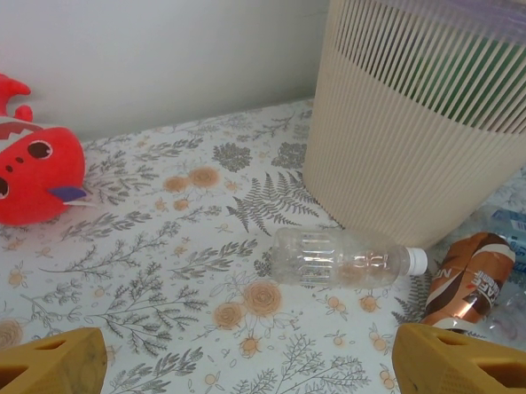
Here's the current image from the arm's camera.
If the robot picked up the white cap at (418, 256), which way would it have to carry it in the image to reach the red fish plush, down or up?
up
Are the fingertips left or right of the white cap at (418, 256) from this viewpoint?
left
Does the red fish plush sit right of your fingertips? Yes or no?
no
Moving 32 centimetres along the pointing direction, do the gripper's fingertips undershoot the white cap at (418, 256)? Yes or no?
no
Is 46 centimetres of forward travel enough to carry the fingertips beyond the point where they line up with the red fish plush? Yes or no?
yes
